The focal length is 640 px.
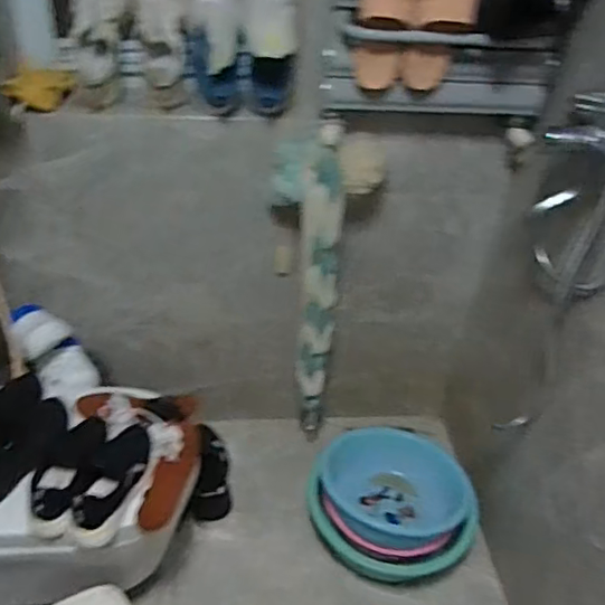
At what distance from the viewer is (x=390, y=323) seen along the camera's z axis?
170.3cm

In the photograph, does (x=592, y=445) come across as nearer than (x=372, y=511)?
Yes

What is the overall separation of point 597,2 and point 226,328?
1.109m

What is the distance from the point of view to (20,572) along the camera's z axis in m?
1.470

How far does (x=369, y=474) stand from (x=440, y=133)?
33.15 inches

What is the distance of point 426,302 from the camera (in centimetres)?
167.5

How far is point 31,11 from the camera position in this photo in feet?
4.254

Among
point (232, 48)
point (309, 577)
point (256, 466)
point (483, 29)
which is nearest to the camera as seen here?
point (483, 29)

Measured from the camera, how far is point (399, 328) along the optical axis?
1.713 metres

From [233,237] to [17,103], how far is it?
1.839 feet

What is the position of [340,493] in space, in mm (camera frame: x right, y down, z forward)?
(92, 464, 1559)

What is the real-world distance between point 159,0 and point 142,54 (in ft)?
0.379

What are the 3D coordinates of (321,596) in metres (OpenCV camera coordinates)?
(0.043, 0.666, 1.458)

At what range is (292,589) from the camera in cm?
147.1

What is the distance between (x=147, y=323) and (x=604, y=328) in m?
1.097

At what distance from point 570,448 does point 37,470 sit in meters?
0.989

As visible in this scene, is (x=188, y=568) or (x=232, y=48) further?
(x=188, y=568)

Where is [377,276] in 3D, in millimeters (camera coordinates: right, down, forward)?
(190, -66, 1625)

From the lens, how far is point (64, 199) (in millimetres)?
1424

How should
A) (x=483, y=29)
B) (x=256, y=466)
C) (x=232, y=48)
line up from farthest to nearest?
(x=256, y=466)
(x=232, y=48)
(x=483, y=29)

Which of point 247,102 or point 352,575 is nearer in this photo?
point 247,102

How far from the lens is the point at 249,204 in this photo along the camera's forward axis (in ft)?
4.942

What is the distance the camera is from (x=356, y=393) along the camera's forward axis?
178.7 cm
